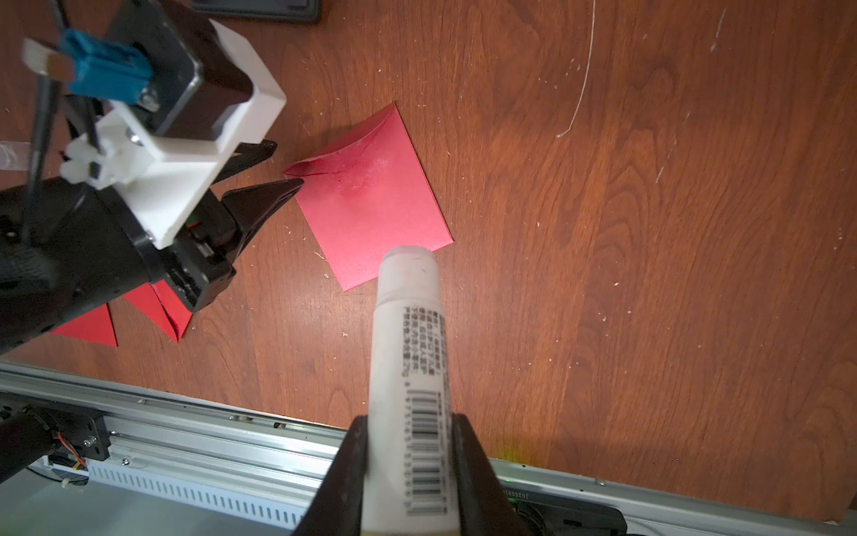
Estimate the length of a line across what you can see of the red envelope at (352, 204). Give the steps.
Actual size ≈ 10.5 cm
Edge pixels: (309, 224), (423, 172)
Apparent size = √((423 - 309)² + (224 - 172)²) = 125 px
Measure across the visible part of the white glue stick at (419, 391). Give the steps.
Actual size ≈ 2.1 cm
Edge pixels: (369, 391), (448, 391)
Apparent size = 448 - 369 = 79 px
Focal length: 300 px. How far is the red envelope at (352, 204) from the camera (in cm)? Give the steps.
Depth = focal length × actual size / apparent size = 300 × 10.5 / 125 = 25.2 cm
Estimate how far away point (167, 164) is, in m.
0.125
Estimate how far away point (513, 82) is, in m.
0.200
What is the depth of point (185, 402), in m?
0.361
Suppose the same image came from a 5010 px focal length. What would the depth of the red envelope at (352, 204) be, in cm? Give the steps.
Depth = focal length × actual size / apparent size = 5010 × 10.5 / 125 = 420.8 cm
